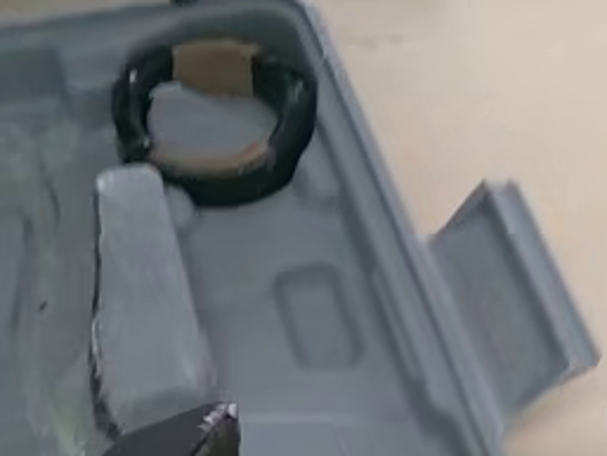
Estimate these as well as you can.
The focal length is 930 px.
Tell me the distance from the viewpoint to pixel (201, 421).
Answer: 3.8 inches
What distance is pixel (490, 308) from the camera at?
Answer: 6.4 inches
Give me the depth of pixel (357, 135).
Answer: 7.7 inches
In this photo, does pixel (1, 261) lie less than 10 inches from the point the shot was taken from? Reply YES or NO.
Answer: YES
Compute the depth of pixel (374, 317) in camera coordinates.
Answer: 7.2 inches
Distance of pixel (209, 357) from the lens?
Answer: 6.9 inches
